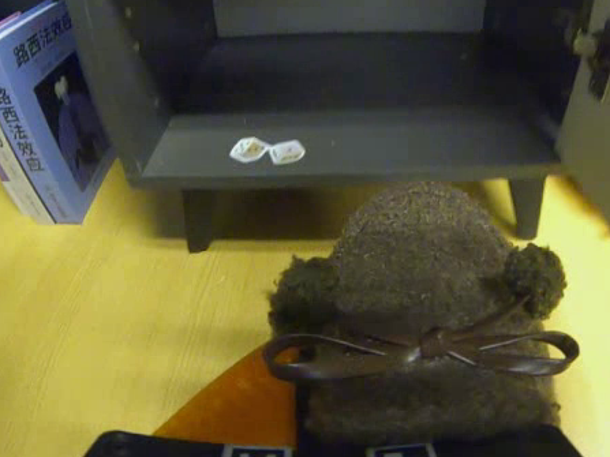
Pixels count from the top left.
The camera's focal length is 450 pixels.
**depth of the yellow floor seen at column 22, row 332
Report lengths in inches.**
~13.8 inches.

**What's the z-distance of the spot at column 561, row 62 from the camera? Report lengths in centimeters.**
~27.9 centimeters.

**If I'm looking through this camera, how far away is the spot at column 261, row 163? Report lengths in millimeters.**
~324 millimeters.

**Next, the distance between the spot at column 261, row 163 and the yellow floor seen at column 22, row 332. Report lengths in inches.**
~11.6 inches.

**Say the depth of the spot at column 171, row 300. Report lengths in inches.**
~14.9 inches.

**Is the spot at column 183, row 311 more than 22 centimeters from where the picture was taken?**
Yes.

